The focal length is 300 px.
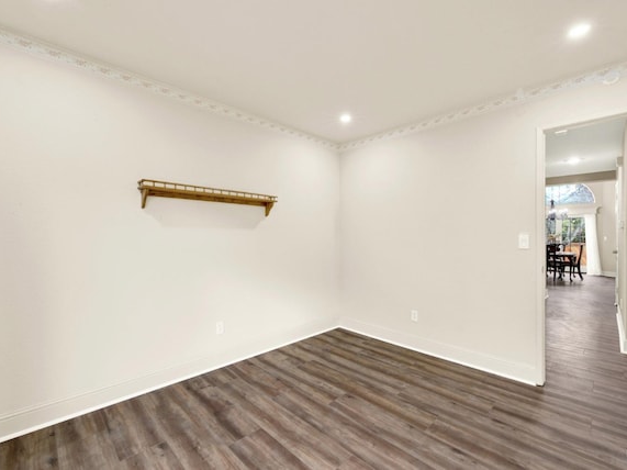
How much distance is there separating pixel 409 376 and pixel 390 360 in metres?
0.34

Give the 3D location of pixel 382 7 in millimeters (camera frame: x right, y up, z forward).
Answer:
(387, 1271, 1652)

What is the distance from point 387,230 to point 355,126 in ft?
4.21

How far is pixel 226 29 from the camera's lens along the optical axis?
1848 millimetres

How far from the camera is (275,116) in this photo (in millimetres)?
3226

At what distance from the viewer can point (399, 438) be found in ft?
6.17

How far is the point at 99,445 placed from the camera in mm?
1827

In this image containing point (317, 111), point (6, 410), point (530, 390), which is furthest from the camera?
point (317, 111)

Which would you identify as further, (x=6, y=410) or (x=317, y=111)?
(x=317, y=111)

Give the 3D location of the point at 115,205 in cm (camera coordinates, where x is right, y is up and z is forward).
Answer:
(-153, 23, 229)

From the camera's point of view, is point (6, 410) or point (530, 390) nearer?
point (6, 410)

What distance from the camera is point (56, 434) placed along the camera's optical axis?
193 centimetres

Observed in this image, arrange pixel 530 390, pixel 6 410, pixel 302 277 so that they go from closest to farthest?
pixel 6 410, pixel 530 390, pixel 302 277

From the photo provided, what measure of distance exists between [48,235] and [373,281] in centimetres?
317

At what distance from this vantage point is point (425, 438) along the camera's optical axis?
1.88 m

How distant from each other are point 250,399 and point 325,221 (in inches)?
90.6

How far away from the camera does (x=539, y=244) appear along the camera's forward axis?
8.24ft

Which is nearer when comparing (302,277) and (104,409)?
(104,409)

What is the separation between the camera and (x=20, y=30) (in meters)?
1.88

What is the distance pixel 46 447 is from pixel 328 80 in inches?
125

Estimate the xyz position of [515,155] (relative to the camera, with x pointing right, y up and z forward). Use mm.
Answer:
(1805, 711, 2645)

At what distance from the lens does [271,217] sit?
11.0 ft

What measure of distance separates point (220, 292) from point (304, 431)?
1.46 metres
